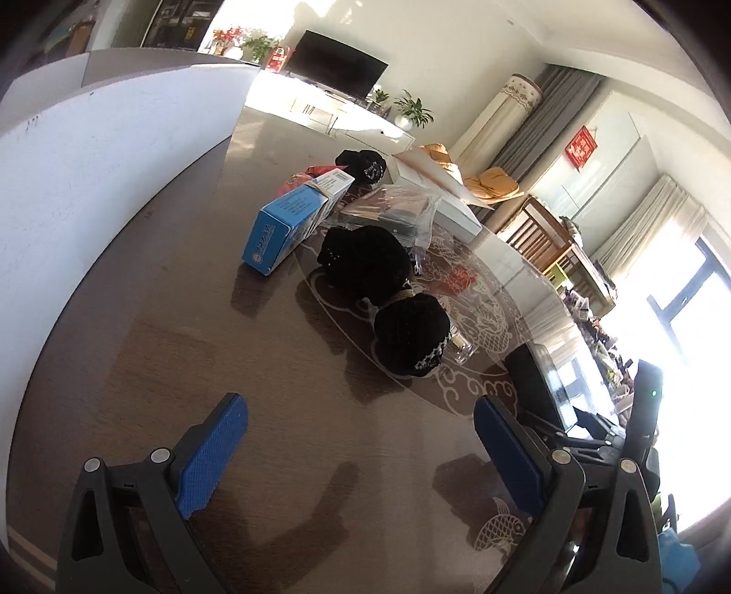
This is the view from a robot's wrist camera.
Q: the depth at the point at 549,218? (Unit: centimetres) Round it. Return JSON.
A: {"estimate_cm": 194}
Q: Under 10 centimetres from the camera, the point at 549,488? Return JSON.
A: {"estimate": true}
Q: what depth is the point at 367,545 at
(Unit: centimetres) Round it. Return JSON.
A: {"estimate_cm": 11}
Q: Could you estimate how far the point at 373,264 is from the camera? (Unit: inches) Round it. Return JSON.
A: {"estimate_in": 7}
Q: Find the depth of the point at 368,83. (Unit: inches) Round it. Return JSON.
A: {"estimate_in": 83}
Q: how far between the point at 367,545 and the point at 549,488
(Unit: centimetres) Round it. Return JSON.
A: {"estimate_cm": 10}
